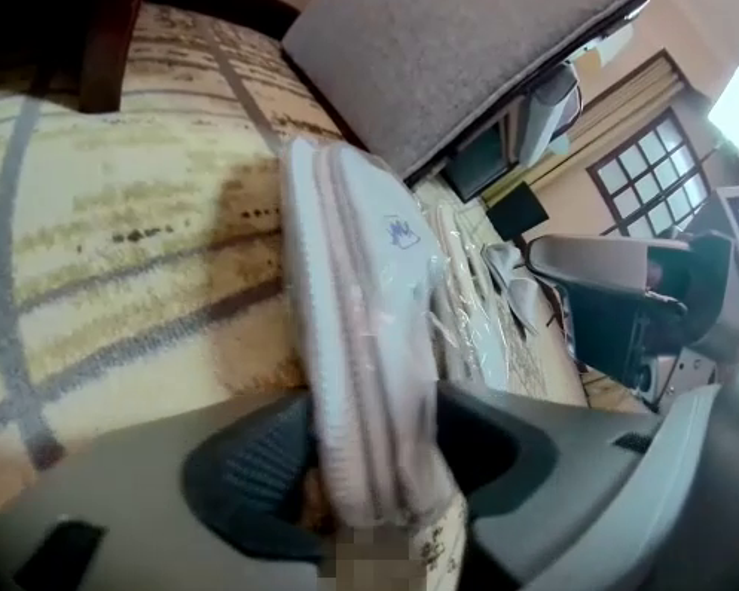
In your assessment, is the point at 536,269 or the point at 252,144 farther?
the point at 252,144

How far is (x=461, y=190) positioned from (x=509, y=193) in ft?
2.112

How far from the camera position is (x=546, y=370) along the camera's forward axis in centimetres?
59.7

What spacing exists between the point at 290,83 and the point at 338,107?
0.105 metres

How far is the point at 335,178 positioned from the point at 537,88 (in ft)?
1.034

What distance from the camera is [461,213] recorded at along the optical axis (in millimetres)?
686

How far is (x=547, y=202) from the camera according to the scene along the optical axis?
153.7 centimetres

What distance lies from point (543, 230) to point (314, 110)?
2.146m

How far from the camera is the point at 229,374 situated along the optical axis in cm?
10.0

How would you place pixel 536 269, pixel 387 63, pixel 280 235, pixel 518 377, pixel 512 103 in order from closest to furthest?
pixel 536 269 → pixel 280 235 → pixel 512 103 → pixel 387 63 → pixel 518 377

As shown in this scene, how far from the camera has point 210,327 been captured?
0.334 ft

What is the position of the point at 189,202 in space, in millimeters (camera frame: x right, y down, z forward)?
(-115, -56, 114)

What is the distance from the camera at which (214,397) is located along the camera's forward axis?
9.1 centimetres

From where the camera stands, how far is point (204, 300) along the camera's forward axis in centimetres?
10.4

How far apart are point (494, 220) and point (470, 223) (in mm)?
696

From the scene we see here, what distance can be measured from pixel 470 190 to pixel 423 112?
0.637m

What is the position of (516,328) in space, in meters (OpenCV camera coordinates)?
(0.370, 0.092, 0.512)

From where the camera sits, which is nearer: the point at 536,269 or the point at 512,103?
the point at 536,269

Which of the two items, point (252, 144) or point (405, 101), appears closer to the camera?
point (252, 144)

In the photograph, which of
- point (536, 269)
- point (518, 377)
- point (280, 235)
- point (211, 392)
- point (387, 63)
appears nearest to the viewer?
point (211, 392)

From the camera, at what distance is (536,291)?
1.826 feet

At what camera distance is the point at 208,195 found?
12.6 centimetres

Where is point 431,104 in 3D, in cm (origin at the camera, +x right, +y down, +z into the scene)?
(8.3, -25.0, 23.0)
